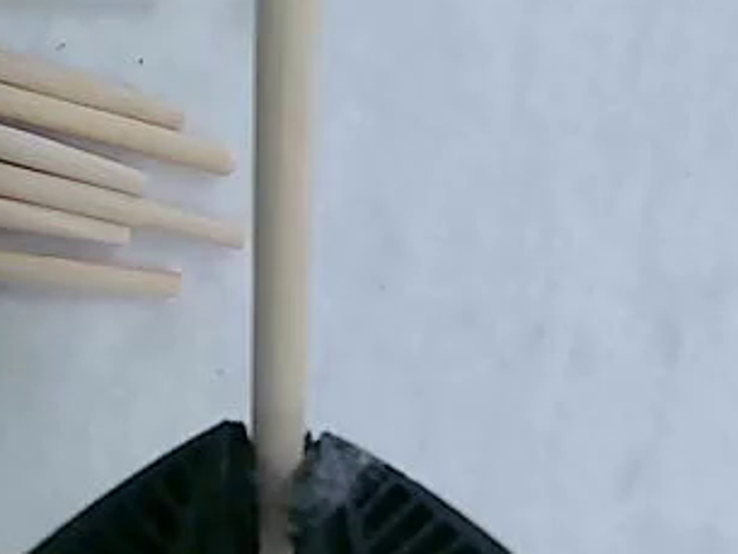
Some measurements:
Tell me the distance between the point at (192, 245) and the point at (492, 30). In inches, please. No need to be exact.
Answer:
The actual distance between the point at (192, 245) and the point at (492, 30) is close to 3 in.
How far are the point at (124, 131) and the point at (76, 364) from each other in inches? No need to be exact.
Answer:
As the crow flies, the point at (124, 131) to the point at (76, 364) is 2 in.
How much distance separates the camera from the point at (492, 30) in inches? No need to be exact.
Answer:
In this image, the depth of the point at (492, 30) is roughly 9 in.
